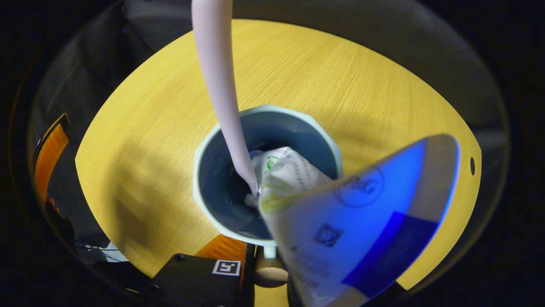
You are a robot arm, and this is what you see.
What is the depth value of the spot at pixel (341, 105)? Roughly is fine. About 21 centimetres
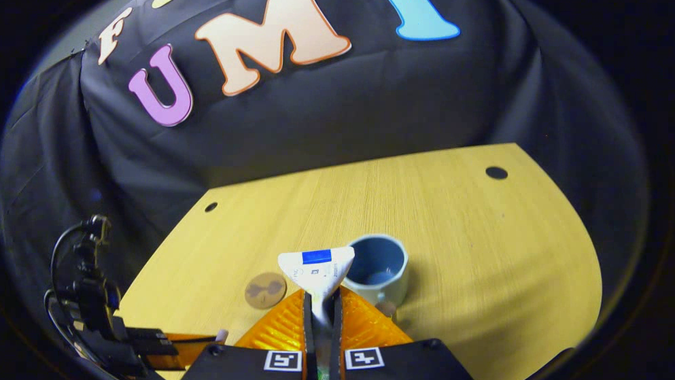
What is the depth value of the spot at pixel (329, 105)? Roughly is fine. About 53 centimetres
